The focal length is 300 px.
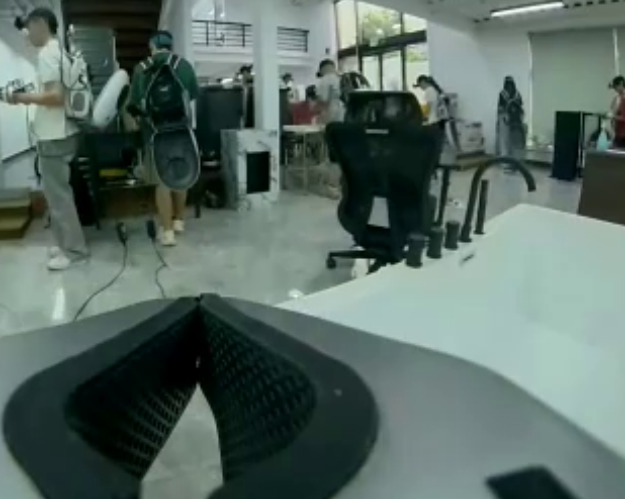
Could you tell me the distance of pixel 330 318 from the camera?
2.241 feet

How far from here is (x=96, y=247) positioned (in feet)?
6.372

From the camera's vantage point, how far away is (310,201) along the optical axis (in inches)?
132.29

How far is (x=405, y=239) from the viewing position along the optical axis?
158.5 cm

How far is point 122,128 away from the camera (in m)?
2.416

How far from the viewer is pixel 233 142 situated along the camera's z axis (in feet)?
8.927

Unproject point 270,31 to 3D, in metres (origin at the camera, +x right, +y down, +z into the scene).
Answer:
(-0.319, -2.348, 2.800)

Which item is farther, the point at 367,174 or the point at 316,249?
the point at 316,249

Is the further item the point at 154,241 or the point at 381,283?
the point at 154,241

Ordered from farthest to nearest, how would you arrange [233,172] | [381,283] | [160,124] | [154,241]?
[233,172] → [154,241] → [160,124] → [381,283]

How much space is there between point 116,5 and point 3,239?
302.0cm

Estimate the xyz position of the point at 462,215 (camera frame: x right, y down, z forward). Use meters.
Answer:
(1.483, -0.272, 3.140)

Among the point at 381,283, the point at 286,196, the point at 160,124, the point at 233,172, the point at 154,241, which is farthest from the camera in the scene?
the point at 286,196

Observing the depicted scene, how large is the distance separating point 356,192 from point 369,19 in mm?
4432

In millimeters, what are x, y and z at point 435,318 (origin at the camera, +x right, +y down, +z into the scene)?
(268, 153, 714)

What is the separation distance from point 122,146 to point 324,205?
2.123m

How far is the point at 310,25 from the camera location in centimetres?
420.7

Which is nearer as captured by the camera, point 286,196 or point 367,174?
point 367,174

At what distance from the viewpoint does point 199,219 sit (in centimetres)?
267.5

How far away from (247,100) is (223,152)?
0.983m

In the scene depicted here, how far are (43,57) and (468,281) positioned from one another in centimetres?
219.6

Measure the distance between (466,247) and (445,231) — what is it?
11.8 centimetres

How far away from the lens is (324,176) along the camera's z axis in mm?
3848
